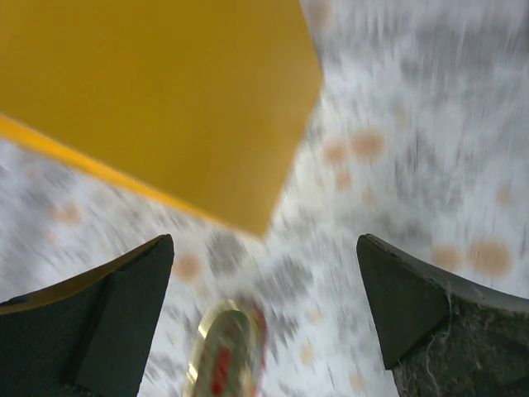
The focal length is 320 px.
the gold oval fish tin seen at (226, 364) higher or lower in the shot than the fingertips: Lower.
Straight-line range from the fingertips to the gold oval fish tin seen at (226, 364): 258mm.
